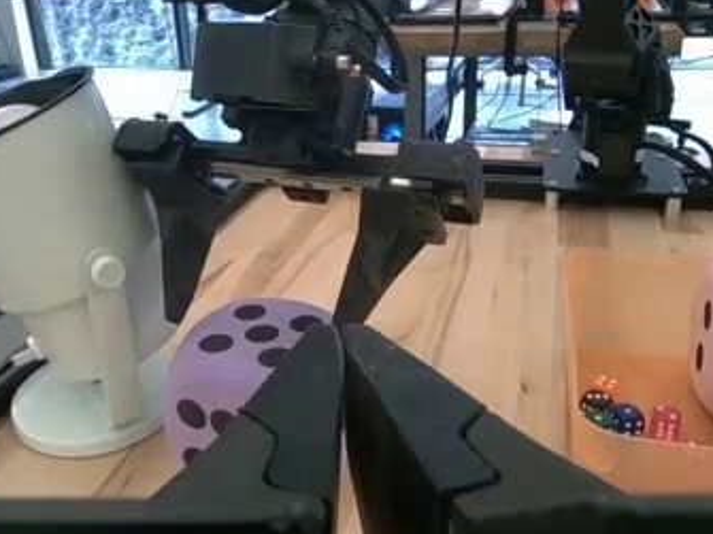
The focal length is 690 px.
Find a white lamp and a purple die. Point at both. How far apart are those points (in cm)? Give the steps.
White lamp: at (39, 207), depth ≈ 33.2 cm
Purple die: at (239, 341), depth ≈ 33.6 cm
Offset in the image plane ≈ 11.6 cm
Depth offset = 33.6 - 33.2 = 0.4 cm
Distance = √(offset in the image plane² + depth offset²) = √(11.6² + 0.4²) = 11.6 cm
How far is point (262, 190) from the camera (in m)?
0.782
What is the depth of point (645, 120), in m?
0.649
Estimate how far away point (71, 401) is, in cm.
41.8
